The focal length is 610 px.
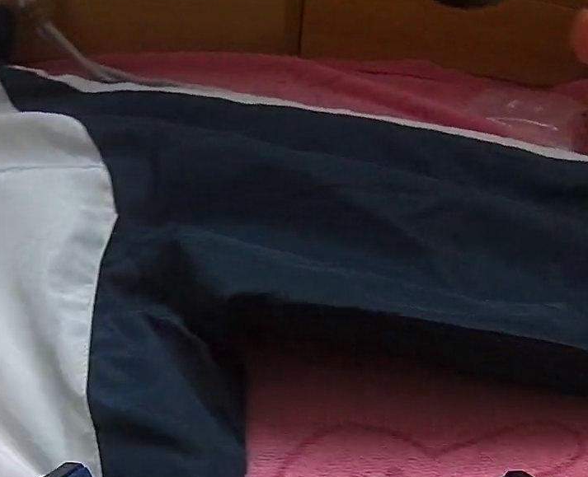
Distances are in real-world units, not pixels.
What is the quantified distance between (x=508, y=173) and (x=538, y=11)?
0.762 feet

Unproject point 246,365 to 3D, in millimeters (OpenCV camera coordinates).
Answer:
(-14, 38, 184)

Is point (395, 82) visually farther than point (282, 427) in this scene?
Yes

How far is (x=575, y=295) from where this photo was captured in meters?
0.203

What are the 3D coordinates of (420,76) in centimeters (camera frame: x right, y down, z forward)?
(8.9, -11.7, 42.9)

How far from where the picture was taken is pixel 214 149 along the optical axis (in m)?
0.246

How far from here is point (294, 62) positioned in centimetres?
41.2

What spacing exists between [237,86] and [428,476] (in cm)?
28.5

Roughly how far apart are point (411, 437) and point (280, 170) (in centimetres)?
11.2

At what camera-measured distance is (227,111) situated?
0.965 feet

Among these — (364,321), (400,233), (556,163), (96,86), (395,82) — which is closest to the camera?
(364,321)

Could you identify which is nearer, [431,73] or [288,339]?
[288,339]

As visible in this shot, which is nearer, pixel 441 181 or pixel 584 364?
pixel 584 364

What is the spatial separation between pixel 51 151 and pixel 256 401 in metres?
0.148

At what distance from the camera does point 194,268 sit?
0.183 metres

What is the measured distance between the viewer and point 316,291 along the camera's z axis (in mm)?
166

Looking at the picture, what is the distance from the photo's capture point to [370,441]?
16.7cm

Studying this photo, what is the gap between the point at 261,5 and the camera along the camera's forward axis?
415 millimetres

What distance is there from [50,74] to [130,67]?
54mm

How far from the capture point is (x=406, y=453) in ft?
0.538

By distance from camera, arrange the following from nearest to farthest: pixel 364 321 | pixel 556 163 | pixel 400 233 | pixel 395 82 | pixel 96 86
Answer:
1. pixel 364 321
2. pixel 400 233
3. pixel 556 163
4. pixel 96 86
5. pixel 395 82

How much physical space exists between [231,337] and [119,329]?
0.033m

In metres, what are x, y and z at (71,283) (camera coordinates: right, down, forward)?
(-0.070, 0.013, 0.188)
